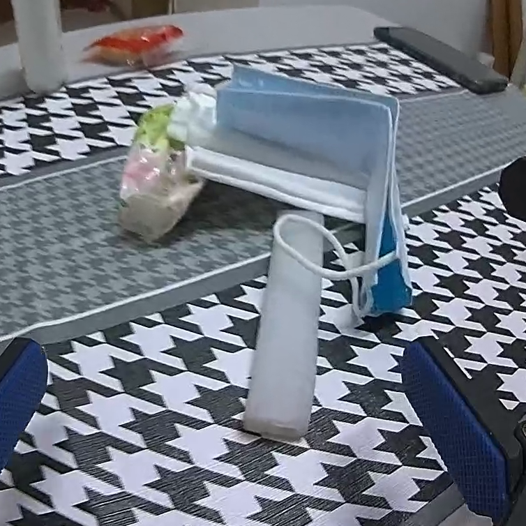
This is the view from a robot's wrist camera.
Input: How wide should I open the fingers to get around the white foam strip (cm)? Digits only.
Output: 2.2
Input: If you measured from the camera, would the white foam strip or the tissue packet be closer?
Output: white foam strip
